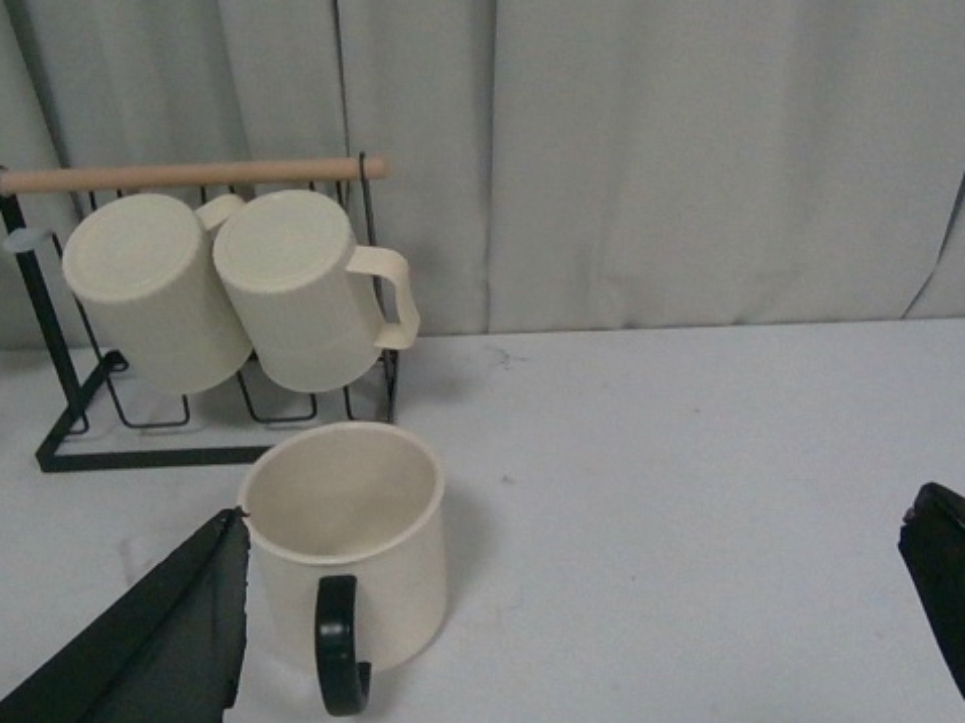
Question: If this photo were flipped left-to-right, on which side would the white mug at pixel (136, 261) appear, left or right?
Answer: right

Question: Suppose a calibration error shifted a marker from the white mug to the cup. In which direction is the shift, left or right?
Answer: right

Question: Compared with the cup, does the white mug have more room between it and the photo's top edge?
Answer: no

